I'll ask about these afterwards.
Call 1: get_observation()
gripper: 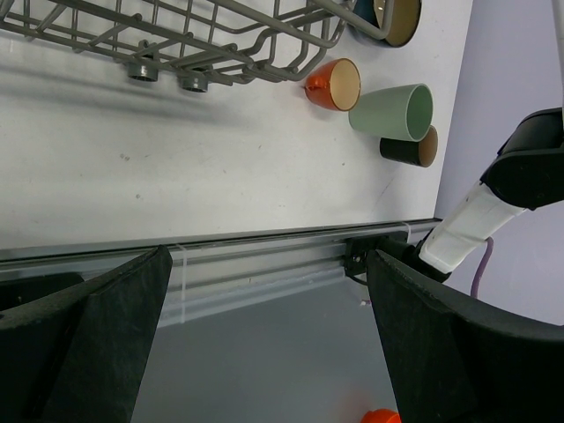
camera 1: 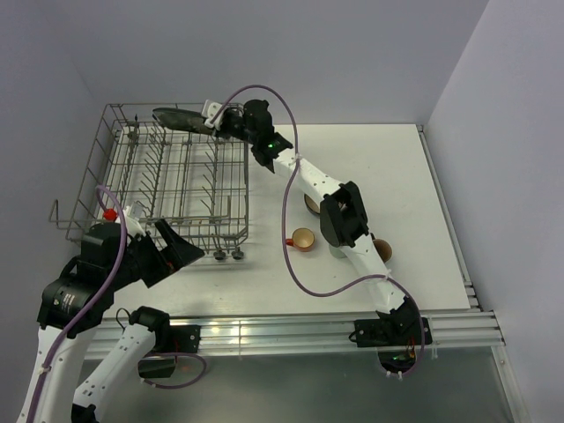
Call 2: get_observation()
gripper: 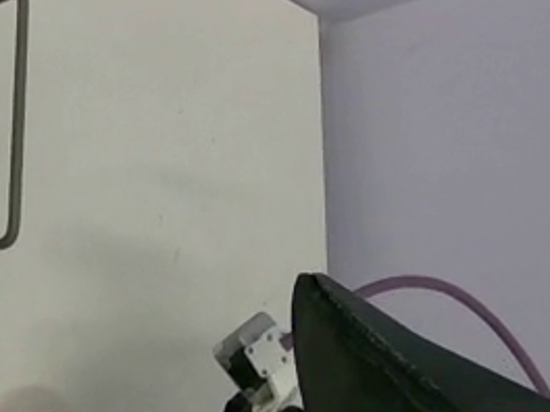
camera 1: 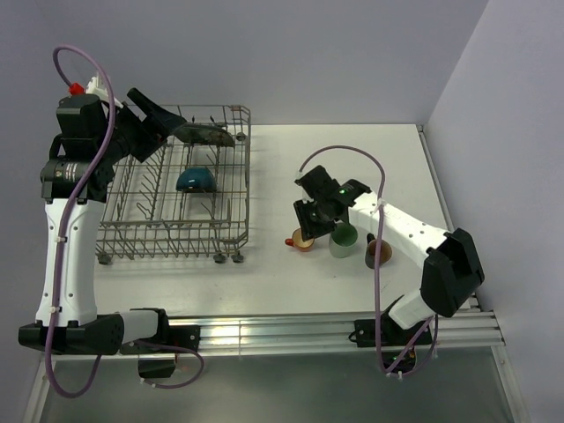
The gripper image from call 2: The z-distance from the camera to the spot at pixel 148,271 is 742 mm.
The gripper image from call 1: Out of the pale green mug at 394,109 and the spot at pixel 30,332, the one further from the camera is the pale green mug at 394,109.
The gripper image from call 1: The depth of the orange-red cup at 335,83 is 429 mm.
